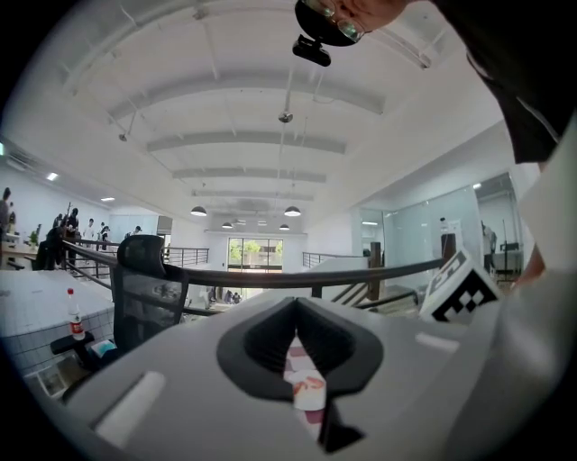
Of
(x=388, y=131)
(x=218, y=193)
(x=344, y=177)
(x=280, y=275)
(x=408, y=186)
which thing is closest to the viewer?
(x=280, y=275)

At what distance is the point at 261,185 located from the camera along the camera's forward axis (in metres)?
4.878

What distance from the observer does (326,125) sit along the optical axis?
2443mm

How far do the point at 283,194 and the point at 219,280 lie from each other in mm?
5101

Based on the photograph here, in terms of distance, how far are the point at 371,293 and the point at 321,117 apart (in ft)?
11.600

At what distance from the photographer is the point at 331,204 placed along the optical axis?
4.326 meters

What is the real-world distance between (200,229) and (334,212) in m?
5.645

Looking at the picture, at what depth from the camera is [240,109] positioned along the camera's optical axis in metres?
1.997

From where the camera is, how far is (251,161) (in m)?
3.708

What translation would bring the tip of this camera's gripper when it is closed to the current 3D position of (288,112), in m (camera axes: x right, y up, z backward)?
(-0.051, 1.609, -1.371)

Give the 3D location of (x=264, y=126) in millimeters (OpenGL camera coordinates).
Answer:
(-578, 2246, -2510)

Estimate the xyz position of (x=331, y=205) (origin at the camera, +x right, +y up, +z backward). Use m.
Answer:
(1.312, 0.789, -4.324)

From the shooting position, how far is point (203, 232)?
220.44 inches

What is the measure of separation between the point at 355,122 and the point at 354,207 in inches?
81.53

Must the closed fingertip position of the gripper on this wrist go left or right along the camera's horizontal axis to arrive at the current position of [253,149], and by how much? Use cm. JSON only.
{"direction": "left", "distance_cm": 98.8}

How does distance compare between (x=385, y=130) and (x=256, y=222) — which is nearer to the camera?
(x=385, y=130)

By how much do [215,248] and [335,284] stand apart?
6.039 metres

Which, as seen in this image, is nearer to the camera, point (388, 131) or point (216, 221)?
point (388, 131)

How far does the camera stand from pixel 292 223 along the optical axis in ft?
19.575

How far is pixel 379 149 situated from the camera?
2143mm

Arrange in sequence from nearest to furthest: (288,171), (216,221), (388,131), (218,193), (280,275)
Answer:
(280,275)
(388,131)
(288,171)
(218,193)
(216,221)

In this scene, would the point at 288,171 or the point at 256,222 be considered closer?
the point at 288,171

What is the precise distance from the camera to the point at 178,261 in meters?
4.376

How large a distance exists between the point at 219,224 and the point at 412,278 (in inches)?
283.87

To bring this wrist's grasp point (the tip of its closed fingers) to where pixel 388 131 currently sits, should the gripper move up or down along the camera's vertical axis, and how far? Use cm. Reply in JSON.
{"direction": "up", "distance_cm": 181.4}

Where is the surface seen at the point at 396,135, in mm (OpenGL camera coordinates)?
(1766, 1592, -1675)

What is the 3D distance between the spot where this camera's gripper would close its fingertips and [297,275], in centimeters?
59.2
